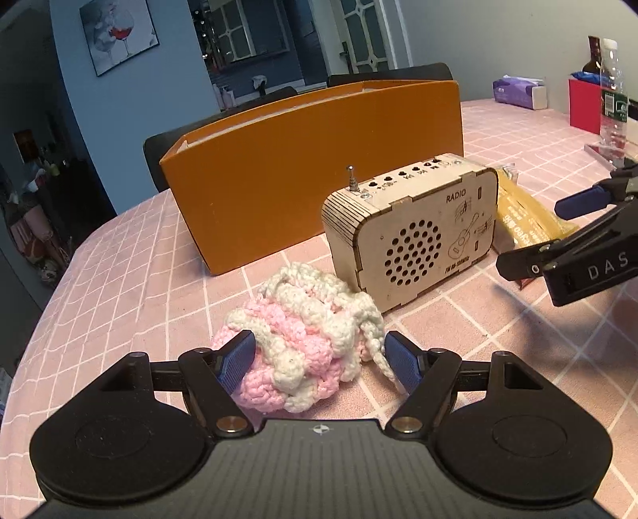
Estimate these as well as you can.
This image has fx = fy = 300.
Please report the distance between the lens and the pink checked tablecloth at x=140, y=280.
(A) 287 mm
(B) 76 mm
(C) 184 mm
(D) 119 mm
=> A
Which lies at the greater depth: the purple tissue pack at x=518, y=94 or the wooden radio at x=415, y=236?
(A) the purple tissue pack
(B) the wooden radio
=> A
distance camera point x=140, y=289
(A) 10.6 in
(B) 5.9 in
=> A
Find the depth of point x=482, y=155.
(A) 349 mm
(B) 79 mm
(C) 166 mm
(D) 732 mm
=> A
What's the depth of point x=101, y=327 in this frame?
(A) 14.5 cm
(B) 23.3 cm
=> B
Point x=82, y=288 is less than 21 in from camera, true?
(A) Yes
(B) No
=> A
